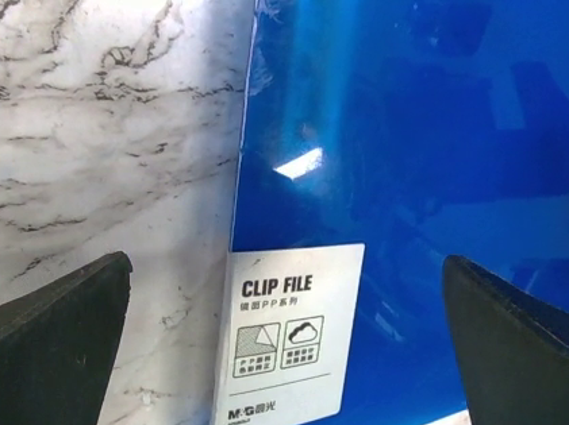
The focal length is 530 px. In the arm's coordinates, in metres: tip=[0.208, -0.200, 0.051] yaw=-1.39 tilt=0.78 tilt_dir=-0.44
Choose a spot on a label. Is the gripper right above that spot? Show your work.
Label: at (291, 298)
Going straight down, the gripper lands at: (236, 232)
Error right in the image ≈ 0.014 m
Error up in the image ≈ -0.023 m
Image right, in the arm's axes = (cos(yaw), sin(yaw)) = (cos(-1.39), sin(-1.39)) = (0.180, -0.984)
Image up, in the arm's axes = (-sin(yaw), cos(yaw)) = (0.984, 0.180)
Move = error right × image right + error up × image up = 0.014 × (0.180, -0.984) + (-0.023) × (0.984, 0.180) = (-0.020, -0.018) m
New position = tip + move = (0.208, -0.200) + (-0.020, -0.018) = (0.188, -0.218) m
Length of the move = √((-0.020)² + (-0.018)²) = 0.027 m
Lined up (within 0.02 m)? 0.027 ≥ 0.02, so no
